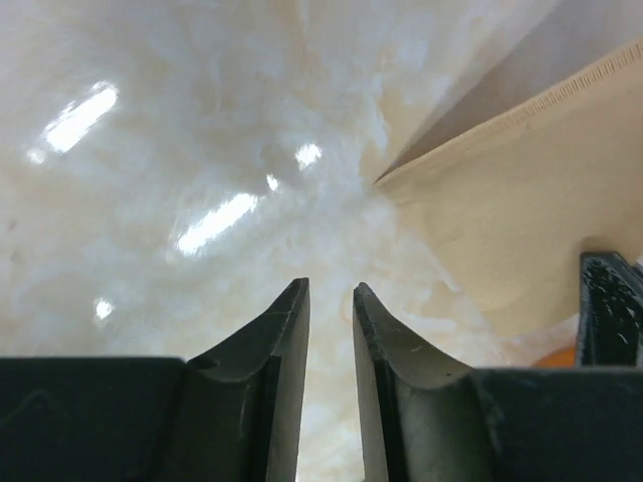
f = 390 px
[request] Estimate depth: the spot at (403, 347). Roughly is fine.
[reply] 84 millimetres
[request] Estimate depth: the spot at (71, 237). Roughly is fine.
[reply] 151 millimetres
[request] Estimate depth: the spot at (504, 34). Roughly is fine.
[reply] 155 millimetres
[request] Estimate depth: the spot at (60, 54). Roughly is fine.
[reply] 117 millimetres
